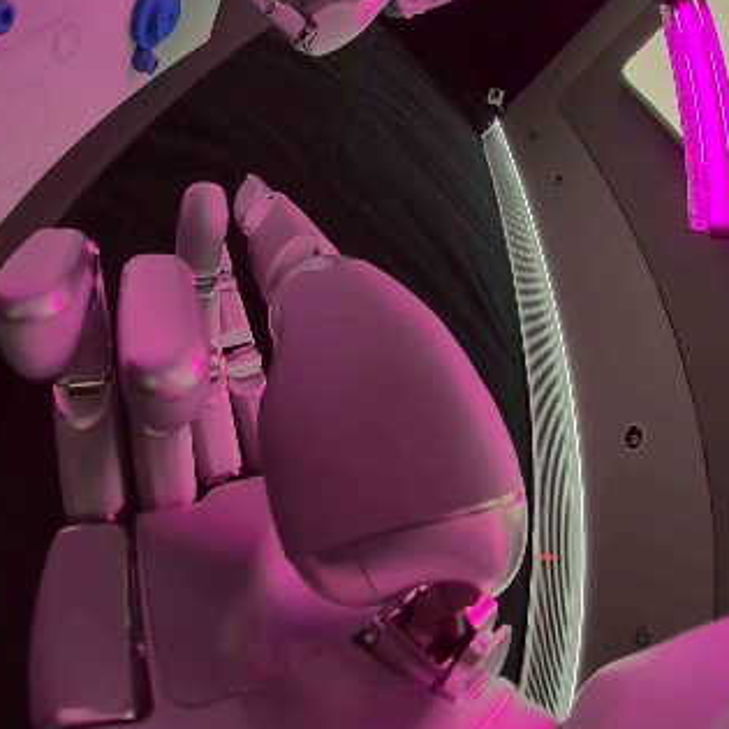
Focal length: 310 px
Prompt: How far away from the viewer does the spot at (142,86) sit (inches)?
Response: 8.9 inches or so.

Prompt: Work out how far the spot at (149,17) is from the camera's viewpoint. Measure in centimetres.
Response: The depth is 14.2 centimetres.

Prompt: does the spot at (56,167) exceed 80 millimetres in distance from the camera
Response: yes

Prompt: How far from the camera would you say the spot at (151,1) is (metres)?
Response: About 0.132 metres.

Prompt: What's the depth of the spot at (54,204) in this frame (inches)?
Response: I'd estimate 7.0 inches.

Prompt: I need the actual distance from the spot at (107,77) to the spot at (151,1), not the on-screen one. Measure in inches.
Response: Straight line: 2.6 inches.

